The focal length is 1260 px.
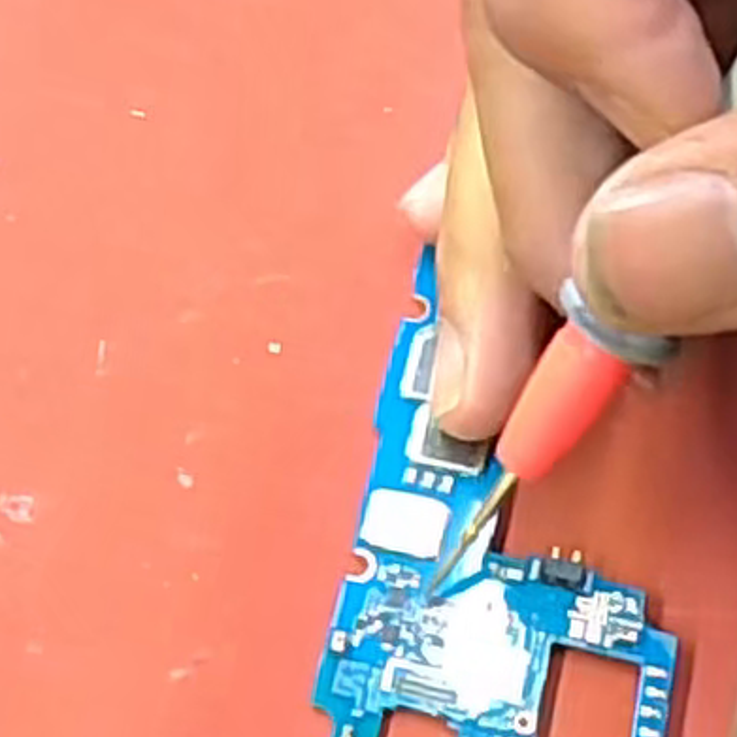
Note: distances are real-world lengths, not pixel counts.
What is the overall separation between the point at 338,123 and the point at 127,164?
0.035 meters

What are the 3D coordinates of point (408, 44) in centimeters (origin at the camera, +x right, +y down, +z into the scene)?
(0.7, -5.4, 21.0)

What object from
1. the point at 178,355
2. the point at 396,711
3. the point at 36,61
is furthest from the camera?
the point at 36,61

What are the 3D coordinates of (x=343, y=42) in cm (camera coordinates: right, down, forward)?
(-0.4, -5.5, 21.1)

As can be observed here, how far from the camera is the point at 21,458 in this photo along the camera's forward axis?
17.3cm

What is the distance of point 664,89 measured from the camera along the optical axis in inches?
4.99

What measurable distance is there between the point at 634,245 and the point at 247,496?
0.232 ft

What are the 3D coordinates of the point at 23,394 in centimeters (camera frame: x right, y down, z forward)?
(-4.9, 0.4, 17.8)

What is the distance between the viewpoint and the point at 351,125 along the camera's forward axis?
0.203m

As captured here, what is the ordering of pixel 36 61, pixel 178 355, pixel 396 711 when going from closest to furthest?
pixel 396 711
pixel 178 355
pixel 36 61

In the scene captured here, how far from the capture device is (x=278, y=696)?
0.518ft

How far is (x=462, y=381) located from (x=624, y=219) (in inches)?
1.79

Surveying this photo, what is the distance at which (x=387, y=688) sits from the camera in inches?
6.21

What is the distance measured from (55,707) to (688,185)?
98 mm

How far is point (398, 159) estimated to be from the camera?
7.80 inches

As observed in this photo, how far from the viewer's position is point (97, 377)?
179 mm

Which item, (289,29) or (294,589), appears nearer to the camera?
(294,589)

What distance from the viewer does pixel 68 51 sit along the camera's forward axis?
0.210m

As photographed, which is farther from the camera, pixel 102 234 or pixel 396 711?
pixel 102 234

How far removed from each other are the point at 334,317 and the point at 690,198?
73 millimetres

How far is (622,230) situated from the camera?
0.122 meters

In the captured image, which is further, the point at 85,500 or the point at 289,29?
the point at 289,29

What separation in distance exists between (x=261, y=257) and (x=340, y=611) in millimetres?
57
